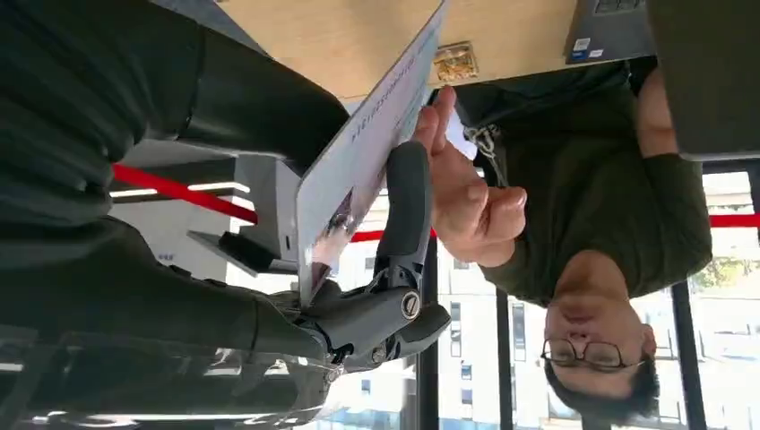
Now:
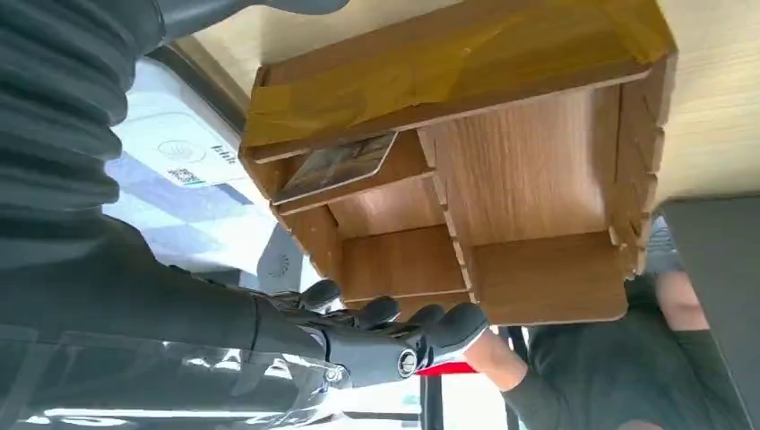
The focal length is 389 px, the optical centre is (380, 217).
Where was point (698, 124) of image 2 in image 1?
out of view
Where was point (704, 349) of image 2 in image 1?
[677, 173]
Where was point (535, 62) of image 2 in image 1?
out of view
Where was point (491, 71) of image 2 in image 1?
out of view
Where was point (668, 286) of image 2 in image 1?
[650, 107]
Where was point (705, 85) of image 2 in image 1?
out of view
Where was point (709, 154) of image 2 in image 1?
out of view
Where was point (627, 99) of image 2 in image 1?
out of view
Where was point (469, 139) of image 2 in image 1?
out of view
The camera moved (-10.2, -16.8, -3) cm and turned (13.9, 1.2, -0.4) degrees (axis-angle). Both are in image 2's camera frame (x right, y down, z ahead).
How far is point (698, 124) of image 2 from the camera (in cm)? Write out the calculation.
Match in image 1: out of view, so can't triangulate
Estimated depth ≈ 28.6 cm
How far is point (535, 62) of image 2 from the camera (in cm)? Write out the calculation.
Match in image 1: out of view, so can't triangulate
Estimated depth ≈ 16.9 cm
